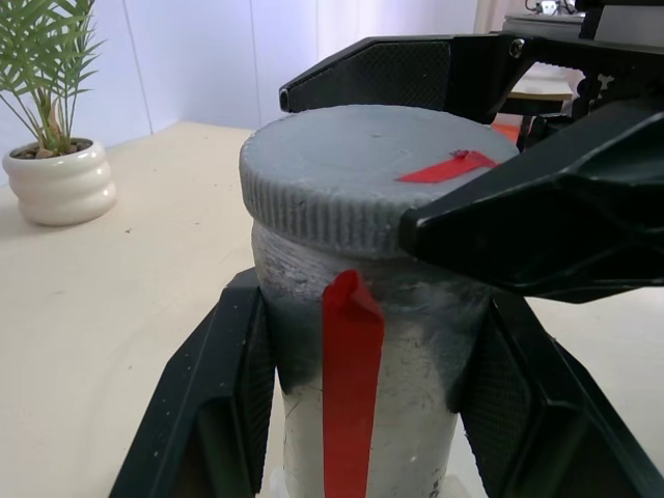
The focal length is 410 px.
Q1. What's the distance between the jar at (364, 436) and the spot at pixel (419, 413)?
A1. 0.4in

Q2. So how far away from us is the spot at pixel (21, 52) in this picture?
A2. 14.7in

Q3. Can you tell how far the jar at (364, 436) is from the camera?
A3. 2.9in

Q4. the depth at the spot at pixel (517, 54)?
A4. 4.2in

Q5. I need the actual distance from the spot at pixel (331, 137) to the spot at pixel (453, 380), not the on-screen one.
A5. 1.9in

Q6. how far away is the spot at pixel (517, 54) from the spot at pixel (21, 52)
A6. 17.7in

